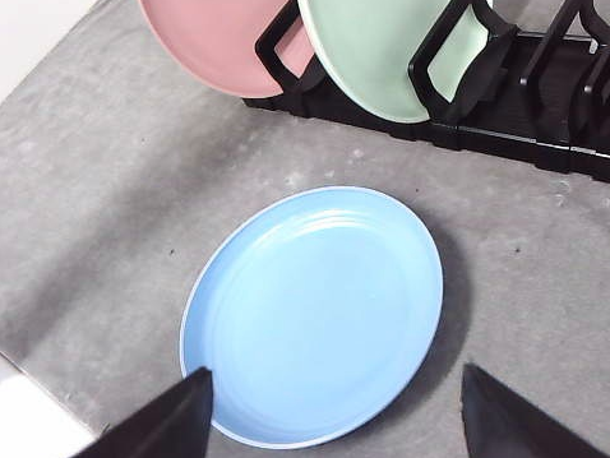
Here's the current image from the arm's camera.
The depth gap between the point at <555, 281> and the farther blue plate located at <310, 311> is 59 millimeters.
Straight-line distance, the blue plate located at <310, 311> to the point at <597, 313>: 188 millimeters.
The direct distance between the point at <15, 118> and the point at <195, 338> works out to 538 millimeters.
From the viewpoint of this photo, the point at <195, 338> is 430 millimeters away.
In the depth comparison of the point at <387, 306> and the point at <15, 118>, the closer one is the point at <387, 306>.
